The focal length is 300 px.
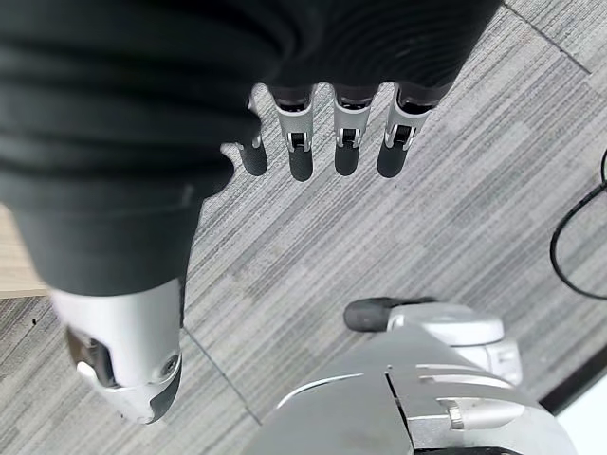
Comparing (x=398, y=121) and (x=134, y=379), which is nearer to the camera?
(x=134, y=379)

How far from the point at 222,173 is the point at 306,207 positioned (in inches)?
22.21

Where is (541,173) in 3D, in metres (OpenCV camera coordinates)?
(0.461, -0.125, 0.550)

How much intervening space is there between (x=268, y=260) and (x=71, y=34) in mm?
599

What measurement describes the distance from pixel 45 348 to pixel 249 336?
20.70 inches

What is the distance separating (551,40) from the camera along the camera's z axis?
0.557m

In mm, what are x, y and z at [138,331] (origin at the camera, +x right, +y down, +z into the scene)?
(-36, 21, 73)

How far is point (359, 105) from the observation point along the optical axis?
0.438 feet

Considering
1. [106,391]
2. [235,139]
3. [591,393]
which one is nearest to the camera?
[235,139]

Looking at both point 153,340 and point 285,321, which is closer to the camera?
point 153,340

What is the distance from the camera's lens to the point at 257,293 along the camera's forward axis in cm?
63.8

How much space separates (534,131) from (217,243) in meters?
0.653

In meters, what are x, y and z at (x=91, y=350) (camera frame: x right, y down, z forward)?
(-0.048, 0.027, 0.074)

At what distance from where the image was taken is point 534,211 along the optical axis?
0.550m

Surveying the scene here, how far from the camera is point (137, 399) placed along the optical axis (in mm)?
94

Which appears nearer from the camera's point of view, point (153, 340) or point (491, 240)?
point (153, 340)

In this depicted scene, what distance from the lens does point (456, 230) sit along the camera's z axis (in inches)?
22.51

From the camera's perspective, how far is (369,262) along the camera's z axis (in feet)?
1.964

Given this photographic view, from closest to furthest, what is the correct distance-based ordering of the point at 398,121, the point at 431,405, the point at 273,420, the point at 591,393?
the point at 398,121, the point at 431,405, the point at 273,420, the point at 591,393

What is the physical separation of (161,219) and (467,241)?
2.045 ft

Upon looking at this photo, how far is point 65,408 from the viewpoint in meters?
0.720

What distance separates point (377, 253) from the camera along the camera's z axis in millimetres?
597

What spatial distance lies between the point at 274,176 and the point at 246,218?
0.357ft
